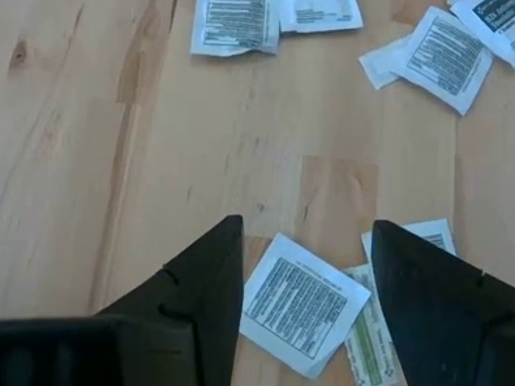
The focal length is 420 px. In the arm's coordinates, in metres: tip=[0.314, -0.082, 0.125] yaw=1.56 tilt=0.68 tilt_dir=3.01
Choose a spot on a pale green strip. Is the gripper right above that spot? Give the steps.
Pale green strip: pixel (368, 344)
Where the gripper would land: (274, 270)
Error right in the image ≈ 0.048 m
Error up in the image ≈ -0.036 m
Image right, in the arm's axes = (cos(yaw), sin(yaw)) = (cos(1.56), sin(1.56)) = (0.011, 1.000)
Image up, in the arm's axes = (-sin(yaw), cos(yaw)) = (-1.000, 0.011)
Move = error right × image right + error up × image up = 0.048 × (0.011, 1.000) + (-0.036) × (-1.000, 0.011) = (0.037, 0.048) m
New position = tip + move = (0.314, -0.082) + (0.037, 0.048) = (0.351, -0.034) m
Length of the move = √(0.037² + 0.048²) = 0.061 m
Lined up (within 0.02 m)? 0.061 ≥ 0.02, so no
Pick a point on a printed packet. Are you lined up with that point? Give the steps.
Printed packet: pixel (299, 303)
Where the gripper would land: (274, 270)
Error right in the image ≈ 0.013 m
Error up in the image ≈ -0.017 m
Image right, in the arm's axes = (cos(yaw), sin(yaw)) = (cos(1.56), sin(1.56)) = (0.011, 1.000)
Image up, in the arm's axes = (-sin(yaw), cos(yaw)) = (-1.000, 0.011)
Move = error right × image right + error up × image up = 0.013 × (0.011, 1.000) + (-0.017) × (-1.000, 0.011) = (0.017, 0.013) m
New position = tip + move = (0.314, -0.082) + (0.017, 0.013) = (0.331, -0.069) m
Length of the move = √(0.017² + 0.013²) = 0.021 m
Lined up (within 0.02 m)? 0.021 ≥ 0.02, so no
